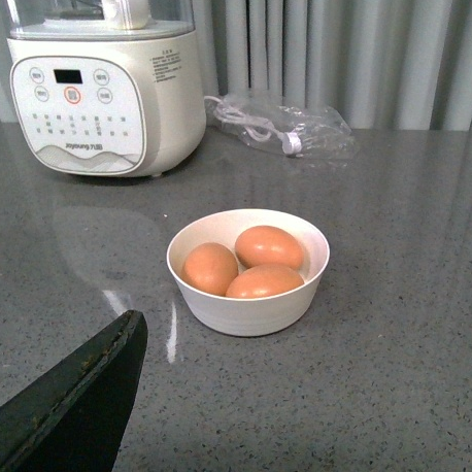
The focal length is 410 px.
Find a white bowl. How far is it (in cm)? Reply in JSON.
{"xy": [269, 314], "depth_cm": 27.0}
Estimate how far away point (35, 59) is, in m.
0.423
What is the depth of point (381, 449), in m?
0.219
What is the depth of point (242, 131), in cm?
65.6
